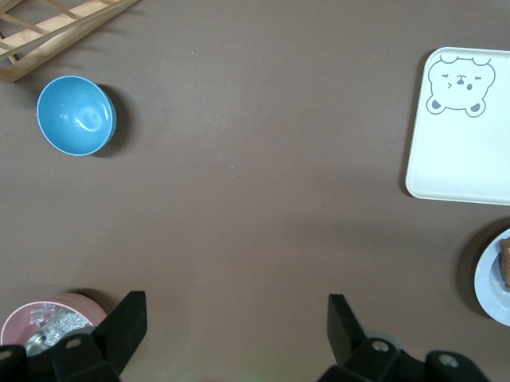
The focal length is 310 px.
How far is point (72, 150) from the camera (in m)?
0.55
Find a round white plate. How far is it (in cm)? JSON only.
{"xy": [492, 294], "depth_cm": 59.5}
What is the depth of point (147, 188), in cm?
60.3
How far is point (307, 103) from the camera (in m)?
0.56
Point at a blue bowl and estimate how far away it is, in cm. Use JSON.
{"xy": [76, 115], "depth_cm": 56.5}
